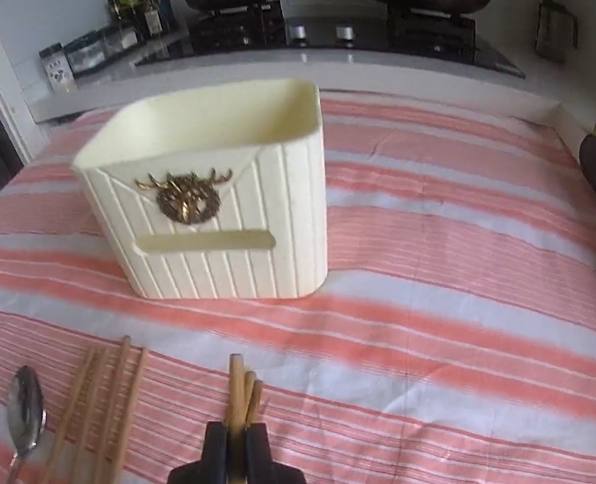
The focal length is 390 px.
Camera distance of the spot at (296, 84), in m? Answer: 0.295 metres
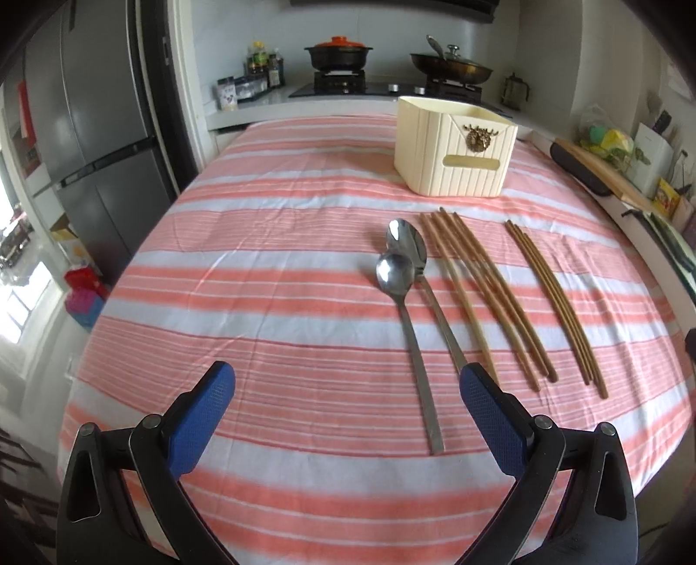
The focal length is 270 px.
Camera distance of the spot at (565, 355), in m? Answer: 0.187 metres
